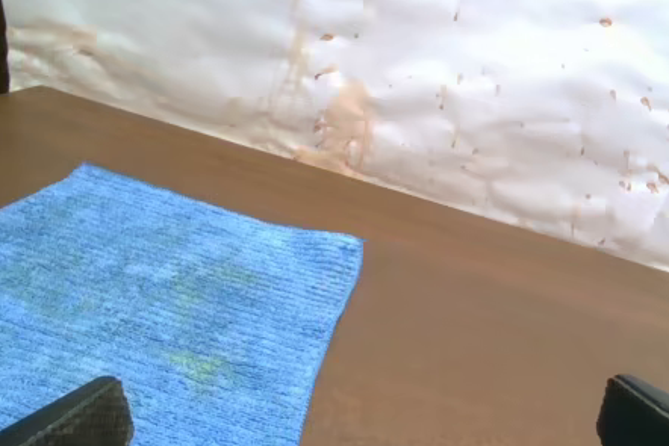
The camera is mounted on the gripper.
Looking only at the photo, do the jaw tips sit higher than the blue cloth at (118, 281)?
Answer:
No
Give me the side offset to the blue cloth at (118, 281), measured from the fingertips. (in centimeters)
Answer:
Left by 18.7cm
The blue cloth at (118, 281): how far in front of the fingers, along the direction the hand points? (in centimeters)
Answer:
Approx. 22.1cm
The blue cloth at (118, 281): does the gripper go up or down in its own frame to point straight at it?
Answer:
Down
